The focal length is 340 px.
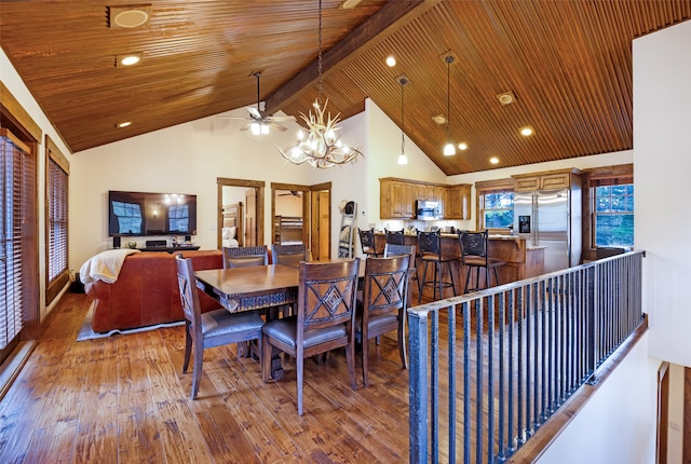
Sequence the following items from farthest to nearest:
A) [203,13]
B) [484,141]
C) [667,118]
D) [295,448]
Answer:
1. [484,141]
2. [667,118]
3. [203,13]
4. [295,448]

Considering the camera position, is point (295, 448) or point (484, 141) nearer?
point (295, 448)

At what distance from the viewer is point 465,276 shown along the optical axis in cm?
529

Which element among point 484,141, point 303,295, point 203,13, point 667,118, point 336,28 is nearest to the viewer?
point 303,295

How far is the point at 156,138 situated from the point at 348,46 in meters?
4.29

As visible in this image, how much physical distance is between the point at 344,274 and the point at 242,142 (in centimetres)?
632

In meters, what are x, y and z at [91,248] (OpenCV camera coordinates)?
(-4.64, 0.31, 6.16)

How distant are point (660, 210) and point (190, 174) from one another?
757 centimetres

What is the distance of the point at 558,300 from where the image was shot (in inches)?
87.6

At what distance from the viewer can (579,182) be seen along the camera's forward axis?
6473 mm

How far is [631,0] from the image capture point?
3678mm

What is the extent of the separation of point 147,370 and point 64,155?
13.8 ft

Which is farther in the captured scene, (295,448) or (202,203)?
(202,203)

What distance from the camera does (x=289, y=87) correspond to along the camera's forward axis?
21.1 ft

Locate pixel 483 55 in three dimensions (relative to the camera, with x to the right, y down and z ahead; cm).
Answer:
(210, -269, 515)

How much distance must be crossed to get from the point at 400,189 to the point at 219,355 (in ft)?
16.7

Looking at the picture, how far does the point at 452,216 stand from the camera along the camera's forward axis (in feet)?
27.7

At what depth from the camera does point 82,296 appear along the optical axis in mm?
5484

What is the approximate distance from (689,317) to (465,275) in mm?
2454

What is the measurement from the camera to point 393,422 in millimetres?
2113

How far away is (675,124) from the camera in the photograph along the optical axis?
11.3ft

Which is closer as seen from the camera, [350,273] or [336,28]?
[350,273]

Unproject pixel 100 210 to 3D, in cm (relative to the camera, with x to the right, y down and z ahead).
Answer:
(-454, -39, 627)
